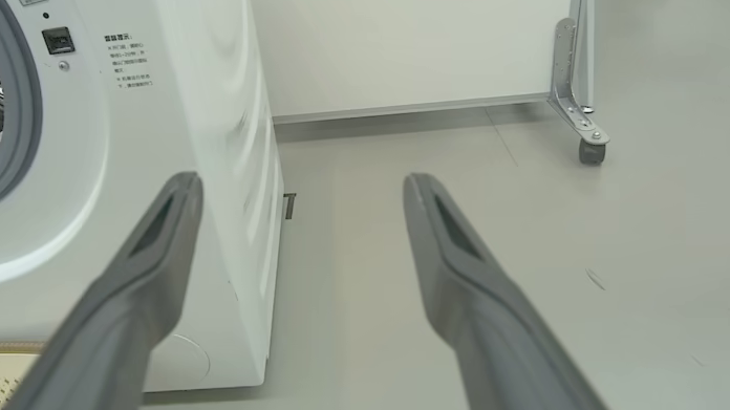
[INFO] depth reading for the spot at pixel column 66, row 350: 66 mm
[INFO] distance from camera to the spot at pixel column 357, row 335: 702 mm
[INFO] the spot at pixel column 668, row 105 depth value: 1160 mm
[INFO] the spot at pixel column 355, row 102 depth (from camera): 1046 mm
